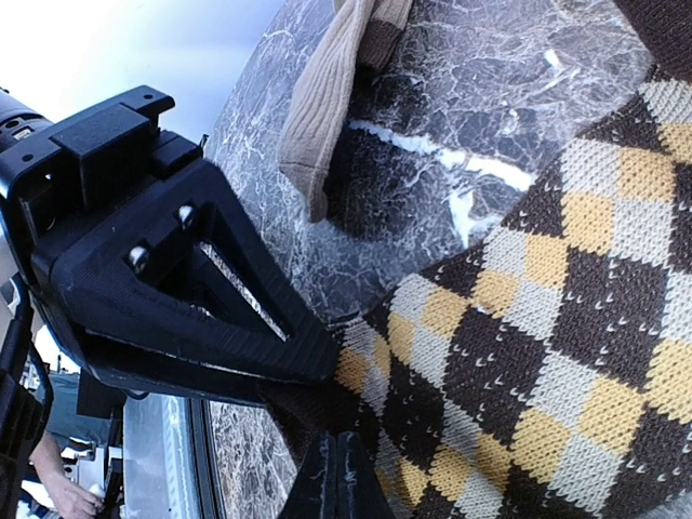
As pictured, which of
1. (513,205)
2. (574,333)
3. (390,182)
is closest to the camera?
(574,333)

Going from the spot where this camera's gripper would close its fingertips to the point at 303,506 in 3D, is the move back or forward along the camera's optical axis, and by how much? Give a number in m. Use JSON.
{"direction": "back", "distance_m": 0.033}

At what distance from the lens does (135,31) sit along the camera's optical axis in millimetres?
413

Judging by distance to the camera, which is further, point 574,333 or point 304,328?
point 304,328

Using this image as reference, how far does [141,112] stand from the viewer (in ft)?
0.309

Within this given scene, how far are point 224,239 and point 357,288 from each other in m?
0.051

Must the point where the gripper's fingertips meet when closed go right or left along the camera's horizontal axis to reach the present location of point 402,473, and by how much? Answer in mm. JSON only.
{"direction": "right", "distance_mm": 17}

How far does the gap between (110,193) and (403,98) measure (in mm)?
114

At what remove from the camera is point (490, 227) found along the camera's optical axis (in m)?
0.094

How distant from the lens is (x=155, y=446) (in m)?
0.331

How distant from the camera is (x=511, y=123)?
9.4 centimetres

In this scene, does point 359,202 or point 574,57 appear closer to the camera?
point 574,57

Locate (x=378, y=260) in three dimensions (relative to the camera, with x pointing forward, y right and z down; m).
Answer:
(0.129, 0.015, 0.000)

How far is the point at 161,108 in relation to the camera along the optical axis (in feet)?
0.330

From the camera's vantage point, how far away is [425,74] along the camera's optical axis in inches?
5.23

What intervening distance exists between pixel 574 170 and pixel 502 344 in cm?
4.1

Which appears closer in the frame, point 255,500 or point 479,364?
point 479,364

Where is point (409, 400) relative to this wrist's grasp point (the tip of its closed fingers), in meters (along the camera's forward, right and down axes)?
(-0.002, 0.019, -0.015)

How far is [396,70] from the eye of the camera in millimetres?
150

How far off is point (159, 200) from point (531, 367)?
10.3 cm

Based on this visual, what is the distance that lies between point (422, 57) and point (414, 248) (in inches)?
3.32

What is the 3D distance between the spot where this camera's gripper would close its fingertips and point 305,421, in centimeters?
1.5

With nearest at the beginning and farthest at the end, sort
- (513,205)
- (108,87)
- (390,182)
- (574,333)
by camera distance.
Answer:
1. (574,333)
2. (513,205)
3. (390,182)
4. (108,87)

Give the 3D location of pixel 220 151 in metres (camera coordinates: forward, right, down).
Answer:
(0.406, -0.135, -0.127)

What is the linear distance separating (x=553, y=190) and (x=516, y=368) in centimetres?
3.9

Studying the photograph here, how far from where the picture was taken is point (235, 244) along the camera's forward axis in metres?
0.111

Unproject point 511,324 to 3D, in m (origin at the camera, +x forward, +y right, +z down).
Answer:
(0.074, 0.038, 0.014)
